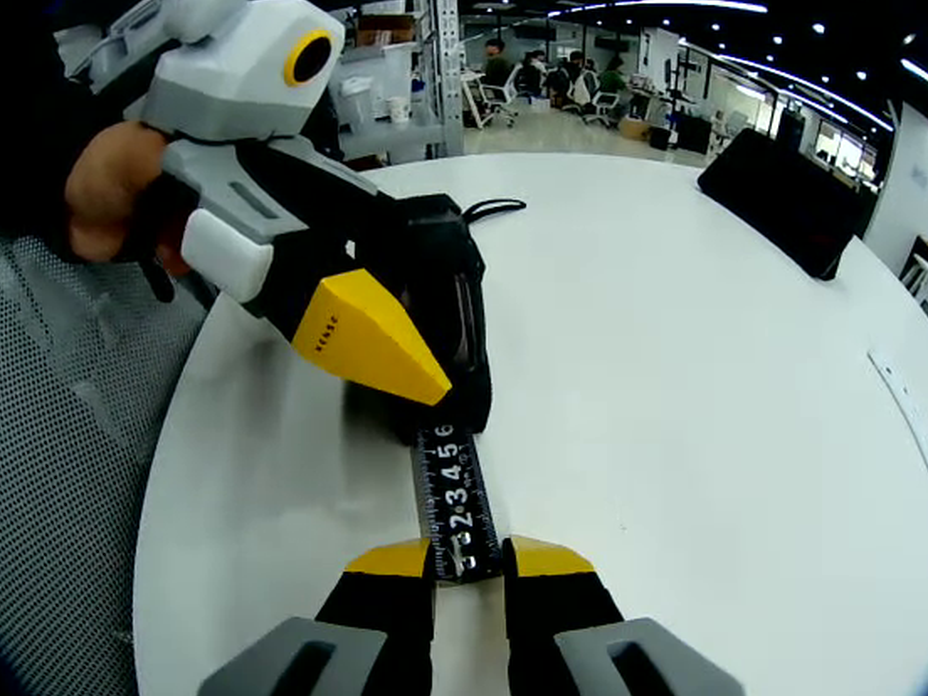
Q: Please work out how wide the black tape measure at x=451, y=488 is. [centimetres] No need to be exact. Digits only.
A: 2
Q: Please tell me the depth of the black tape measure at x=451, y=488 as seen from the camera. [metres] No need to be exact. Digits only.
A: 0.13
